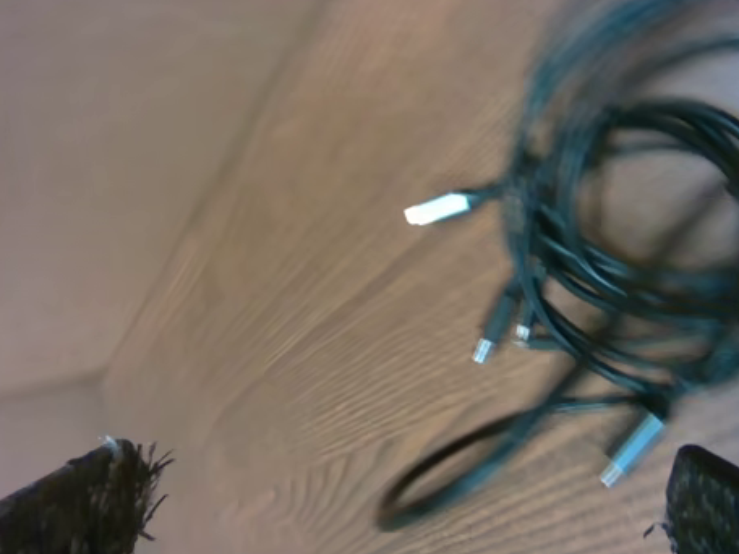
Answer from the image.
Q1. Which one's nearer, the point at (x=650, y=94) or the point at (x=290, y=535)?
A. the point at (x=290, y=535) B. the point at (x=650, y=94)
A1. B

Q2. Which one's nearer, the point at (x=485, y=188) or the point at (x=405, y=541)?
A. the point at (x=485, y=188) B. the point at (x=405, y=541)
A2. A

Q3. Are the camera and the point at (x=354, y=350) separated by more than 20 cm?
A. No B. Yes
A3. B

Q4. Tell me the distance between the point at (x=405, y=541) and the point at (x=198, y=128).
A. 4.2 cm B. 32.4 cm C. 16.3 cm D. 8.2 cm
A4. B

